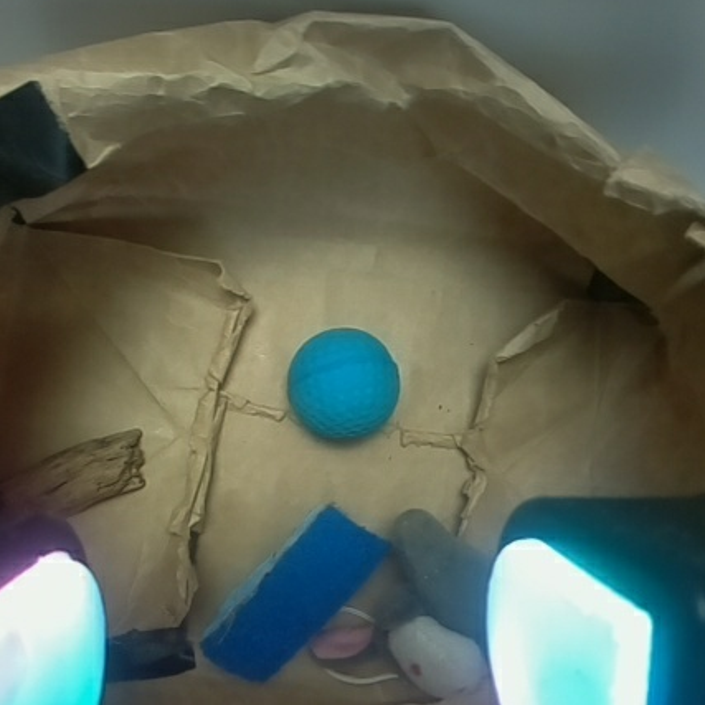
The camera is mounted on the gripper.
object width the blue block ... 1.2 inches
the blue block camera depth ... 7.7 inches
the blue block at x=296, y=593 → the blue ball at x=345, y=385 length ... 3.1 inches
the blue ball depth (from camera) ... 7.6 inches
